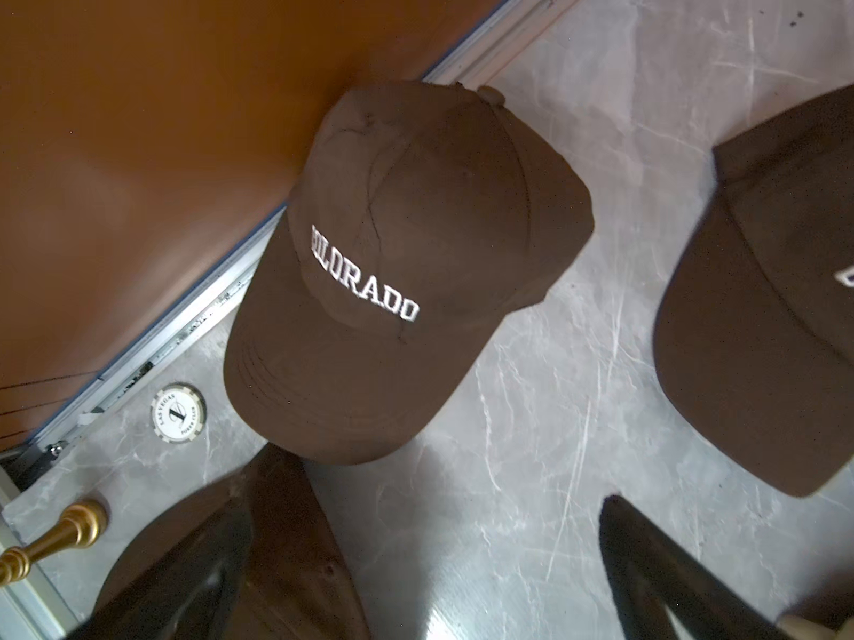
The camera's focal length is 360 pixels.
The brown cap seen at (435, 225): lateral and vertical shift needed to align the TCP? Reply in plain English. 0.4 cm right and 4.7 cm up.
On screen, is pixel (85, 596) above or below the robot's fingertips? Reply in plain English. Pixel (85, 596) appears below the robot's fingertips in the camera image.
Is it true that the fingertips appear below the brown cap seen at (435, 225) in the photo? Yes.
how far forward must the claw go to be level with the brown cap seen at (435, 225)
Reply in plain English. 10.3 cm forward.
